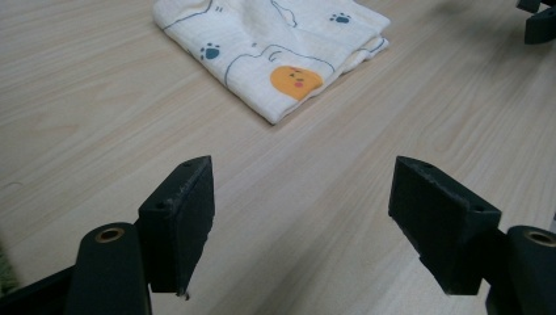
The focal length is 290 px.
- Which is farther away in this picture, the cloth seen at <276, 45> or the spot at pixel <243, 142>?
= cloth seen at <276, 45>
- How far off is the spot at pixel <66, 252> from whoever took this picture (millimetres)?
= 127
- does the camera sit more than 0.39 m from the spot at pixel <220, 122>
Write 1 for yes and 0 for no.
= 0
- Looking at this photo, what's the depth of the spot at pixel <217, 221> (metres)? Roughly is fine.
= 0.14
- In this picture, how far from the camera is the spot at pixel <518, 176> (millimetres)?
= 179
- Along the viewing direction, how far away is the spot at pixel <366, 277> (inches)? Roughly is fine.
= 5
